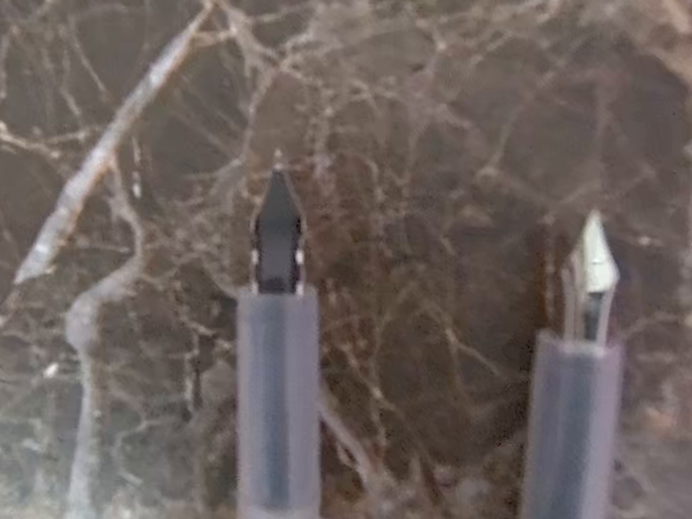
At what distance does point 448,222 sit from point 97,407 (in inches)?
2.22

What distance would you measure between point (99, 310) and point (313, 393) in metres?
0.034

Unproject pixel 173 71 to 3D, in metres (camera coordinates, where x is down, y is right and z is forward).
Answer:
(-0.025, -0.024, 0.091)

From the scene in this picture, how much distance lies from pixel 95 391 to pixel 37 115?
38 mm

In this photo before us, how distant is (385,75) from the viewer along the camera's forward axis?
0.304ft

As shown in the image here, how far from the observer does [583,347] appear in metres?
0.089

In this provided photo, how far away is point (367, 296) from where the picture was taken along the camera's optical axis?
0.095 meters

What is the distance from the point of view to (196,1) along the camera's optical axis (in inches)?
3.56

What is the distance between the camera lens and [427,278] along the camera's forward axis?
0.313 ft

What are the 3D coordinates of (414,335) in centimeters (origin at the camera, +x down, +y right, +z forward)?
(1.0, 0.9, 9.6)

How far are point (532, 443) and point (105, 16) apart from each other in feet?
0.261

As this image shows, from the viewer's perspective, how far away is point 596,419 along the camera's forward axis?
0.089 meters

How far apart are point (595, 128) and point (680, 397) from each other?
0.037 metres

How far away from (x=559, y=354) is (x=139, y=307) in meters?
0.057

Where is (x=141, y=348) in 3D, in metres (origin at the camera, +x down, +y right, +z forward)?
(0.012, -0.030, 0.095)

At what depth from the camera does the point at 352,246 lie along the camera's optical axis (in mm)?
95

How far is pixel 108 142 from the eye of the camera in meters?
0.092

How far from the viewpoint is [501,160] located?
94 mm
